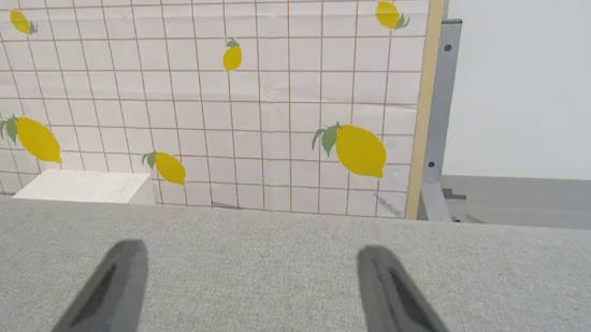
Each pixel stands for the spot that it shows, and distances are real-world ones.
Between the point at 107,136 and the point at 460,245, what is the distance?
742mm

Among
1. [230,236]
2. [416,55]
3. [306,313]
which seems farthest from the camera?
[416,55]

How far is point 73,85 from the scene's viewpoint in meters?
0.907

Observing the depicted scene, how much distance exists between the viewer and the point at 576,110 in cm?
101.0

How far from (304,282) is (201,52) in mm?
616

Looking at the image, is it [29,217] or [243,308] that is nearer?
[243,308]

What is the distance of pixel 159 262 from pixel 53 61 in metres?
0.693

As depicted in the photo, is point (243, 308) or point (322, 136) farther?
point (322, 136)

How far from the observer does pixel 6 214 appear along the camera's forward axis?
1.314 feet

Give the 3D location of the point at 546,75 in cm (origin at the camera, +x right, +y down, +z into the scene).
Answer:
(43.3, -15.4, 99.1)

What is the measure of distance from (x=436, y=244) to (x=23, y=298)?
264mm

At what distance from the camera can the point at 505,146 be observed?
105.5 centimetres

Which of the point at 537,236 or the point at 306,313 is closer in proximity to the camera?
the point at 306,313

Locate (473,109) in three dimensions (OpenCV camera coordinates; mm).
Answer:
(324, -102, 1031)

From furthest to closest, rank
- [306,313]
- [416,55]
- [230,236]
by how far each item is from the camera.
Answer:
[416,55]
[230,236]
[306,313]

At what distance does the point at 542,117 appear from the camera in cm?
102.4

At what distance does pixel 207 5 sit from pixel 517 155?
0.640 metres

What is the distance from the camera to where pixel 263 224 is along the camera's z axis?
385mm

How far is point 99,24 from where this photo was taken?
0.857m

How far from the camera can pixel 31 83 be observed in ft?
3.002

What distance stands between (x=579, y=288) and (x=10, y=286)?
0.335m

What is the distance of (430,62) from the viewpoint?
82.3 centimetres

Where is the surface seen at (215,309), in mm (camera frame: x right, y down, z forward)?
(-44, 80, 289)
